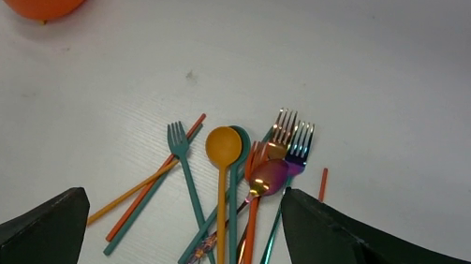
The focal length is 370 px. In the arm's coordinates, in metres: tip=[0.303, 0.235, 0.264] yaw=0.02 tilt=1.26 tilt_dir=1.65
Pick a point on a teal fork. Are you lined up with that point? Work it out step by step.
Teal fork: at (178, 141)
Spot straight below the gripper: (227, 259)
Offset right in the picture ~ -0.052 m
Offset up in the picture ~ 0.134 m
Picture right, in the arm's axes = (cos(yaw), sin(yaw)) = (cos(0.02), sin(0.02)) = (1.000, 0.020)
Picture up, in the arm's axes = (-sin(yaw), cos(yaw)) = (-0.020, 1.000)
Move = offset right * picture right + offset up * picture up = -0.052 * (1.000, 0.020) + 0.134 * (-0.020, 1.000) = (-0.055, 0.133) m
Target = tip + move = (0.303, 0.235) + (-0.055, 0.133) = (0.248, 0.368) m
Distance to move = sqrt((-0.055)**2 + 0.133**2) = 0.144 m
Lined up (within 0.02 m)? 0.144 >= 0.02, so no
